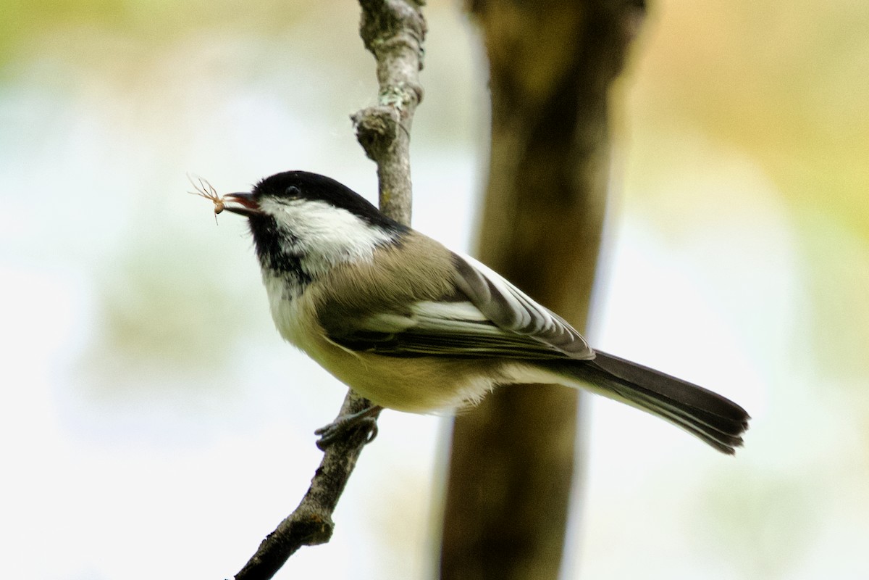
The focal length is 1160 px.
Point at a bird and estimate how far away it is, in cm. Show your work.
Position in the image: (429, 314)
Edge pixels: (208, 196), (738, 444)
Span in pixels = √((738 - 208)² + (444 - 196)²) = 585 px
Physical span ≈ 13.3 cm
Depth = focal length · physical span / span in pixels = 1160 · 13.3 / 585 = 26.4 cm
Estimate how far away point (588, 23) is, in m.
0.208
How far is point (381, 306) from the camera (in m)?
0.262
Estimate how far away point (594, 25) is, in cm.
20.8
